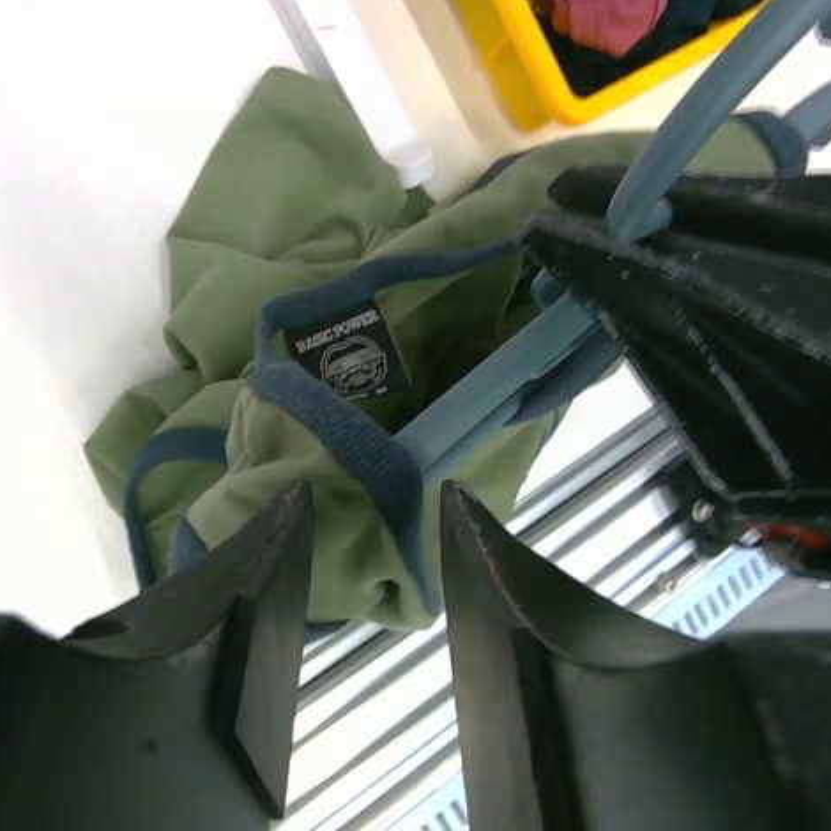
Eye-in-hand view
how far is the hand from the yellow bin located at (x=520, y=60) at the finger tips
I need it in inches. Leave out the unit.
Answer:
13.2
